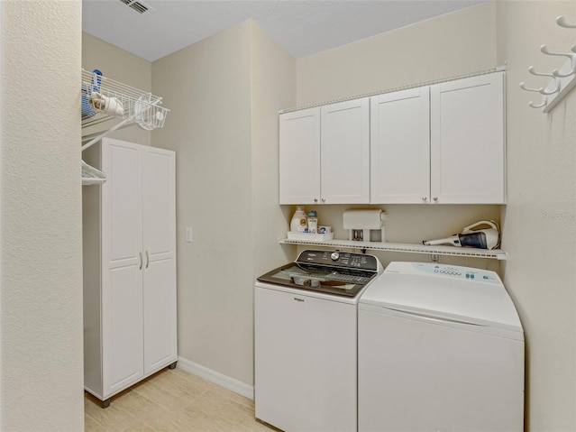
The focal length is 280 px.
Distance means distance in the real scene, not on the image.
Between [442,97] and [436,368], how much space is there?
1.53 meters

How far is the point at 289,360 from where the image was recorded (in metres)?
1.70

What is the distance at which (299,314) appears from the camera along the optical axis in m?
1.67

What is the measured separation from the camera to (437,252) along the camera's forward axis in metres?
1.85

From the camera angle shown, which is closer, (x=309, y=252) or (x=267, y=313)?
(x=267, y=313)

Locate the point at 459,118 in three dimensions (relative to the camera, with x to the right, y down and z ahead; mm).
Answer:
(1034, -587, 1708)

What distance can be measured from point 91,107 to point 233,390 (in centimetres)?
207

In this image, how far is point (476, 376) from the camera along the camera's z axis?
1.23 metres

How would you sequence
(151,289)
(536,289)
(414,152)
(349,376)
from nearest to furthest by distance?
(536,289) < (349,376) < (414,152) < (151,289)

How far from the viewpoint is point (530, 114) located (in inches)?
45.1

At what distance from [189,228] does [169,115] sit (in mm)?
1018

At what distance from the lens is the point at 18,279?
0.72 metres

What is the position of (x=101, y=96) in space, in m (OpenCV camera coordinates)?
(-0.70, -0.45, 1.06)

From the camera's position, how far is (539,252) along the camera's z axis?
3.35 feet

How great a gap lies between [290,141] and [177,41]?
4.05 feet

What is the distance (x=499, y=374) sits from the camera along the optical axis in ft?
3.91

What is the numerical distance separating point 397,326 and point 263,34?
7.18ft

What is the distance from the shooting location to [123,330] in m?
2.00

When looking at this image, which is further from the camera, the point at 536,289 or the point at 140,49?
the point at 140,49

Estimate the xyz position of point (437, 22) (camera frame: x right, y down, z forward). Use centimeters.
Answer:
(107, -138, 202)

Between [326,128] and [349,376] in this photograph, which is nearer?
[349,376]

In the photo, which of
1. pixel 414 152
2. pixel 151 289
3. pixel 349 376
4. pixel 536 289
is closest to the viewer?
pixel 536 289

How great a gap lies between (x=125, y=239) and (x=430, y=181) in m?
2.10
